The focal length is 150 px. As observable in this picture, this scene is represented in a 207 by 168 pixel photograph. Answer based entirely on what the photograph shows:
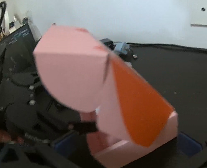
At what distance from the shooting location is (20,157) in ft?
0.218

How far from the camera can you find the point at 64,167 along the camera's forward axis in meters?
0.062

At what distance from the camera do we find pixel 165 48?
1.379 feet

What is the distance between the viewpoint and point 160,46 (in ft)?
1.450

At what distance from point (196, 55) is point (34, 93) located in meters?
0.377

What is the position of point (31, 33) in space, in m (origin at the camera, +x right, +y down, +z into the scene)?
(-0.336, -0.234, 0.622)

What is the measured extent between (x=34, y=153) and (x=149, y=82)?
291 millimetres

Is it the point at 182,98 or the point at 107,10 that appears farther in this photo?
the point at 107,10

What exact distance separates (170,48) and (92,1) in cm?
34.8

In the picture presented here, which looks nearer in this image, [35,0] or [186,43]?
[186,43]

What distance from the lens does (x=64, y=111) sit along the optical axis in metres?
0.359

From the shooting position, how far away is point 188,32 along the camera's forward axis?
376mm

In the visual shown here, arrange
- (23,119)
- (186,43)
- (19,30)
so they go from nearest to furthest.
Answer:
(23,119)
(186,43)
(19,30)

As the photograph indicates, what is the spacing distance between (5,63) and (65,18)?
0.381 m

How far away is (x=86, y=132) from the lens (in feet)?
0.606

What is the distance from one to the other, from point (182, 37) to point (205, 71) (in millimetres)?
163

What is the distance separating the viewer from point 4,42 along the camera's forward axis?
0.624 metres

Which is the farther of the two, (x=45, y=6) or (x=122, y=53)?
(x=45, y=6)

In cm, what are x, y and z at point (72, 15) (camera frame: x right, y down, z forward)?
(-15.3, -31.9, 65.6)

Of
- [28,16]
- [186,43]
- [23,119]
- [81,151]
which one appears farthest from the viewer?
[28,16]

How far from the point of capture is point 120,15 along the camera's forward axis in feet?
1.649

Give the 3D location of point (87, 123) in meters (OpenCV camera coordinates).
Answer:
(-0.021, 0.050, 0.189)

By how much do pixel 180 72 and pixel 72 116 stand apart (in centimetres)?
26.3
